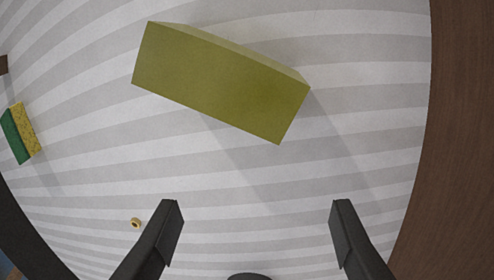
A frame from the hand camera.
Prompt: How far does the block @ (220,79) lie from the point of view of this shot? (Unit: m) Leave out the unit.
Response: 0.137

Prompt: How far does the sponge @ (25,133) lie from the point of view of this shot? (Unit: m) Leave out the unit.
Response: 0.238

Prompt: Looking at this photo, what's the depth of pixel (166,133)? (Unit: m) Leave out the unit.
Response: 0.235

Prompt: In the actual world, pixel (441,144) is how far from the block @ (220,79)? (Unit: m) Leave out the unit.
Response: 0.224

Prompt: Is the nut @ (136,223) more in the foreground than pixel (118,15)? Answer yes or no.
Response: No

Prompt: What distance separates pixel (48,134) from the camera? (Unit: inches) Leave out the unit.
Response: 10.1

